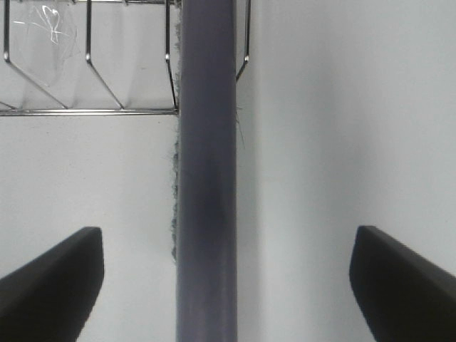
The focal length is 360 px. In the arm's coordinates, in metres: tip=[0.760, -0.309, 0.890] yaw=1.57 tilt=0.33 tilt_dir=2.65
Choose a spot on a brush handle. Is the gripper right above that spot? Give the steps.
Brush handle: at (207, 185)
Going straight down, the gripper lands at: (211, 219)
Offset right in the picture ≈ -0.001 m
Offset up in the picture ≈ 0.015 m
Picture right, in the arm's axes = (cos(yaw), sin(yaw)) = (cos(1.57), sin(1.57)) = (0.001, 1.000)
Picture up, in the arm's axes = (-sin(yaw), cos(yaw)) = (-1.000, 0.001)
Move = offset right × picture right + offset up × picture up = -0.001 × (0.001, 1.000) + 0.015 × (-1.000, 0.001) = (-0.015, -0.001) m
Goal = tip + move = (0.760, -0.309) + (-0.015, -0.001) = (0.745, -0.310) m
Length of the move = √((-0.015)² + (-0.001)²) = 0.015 m
Lined up (within 0.02 m)? 0.015 < 0.02, so yes
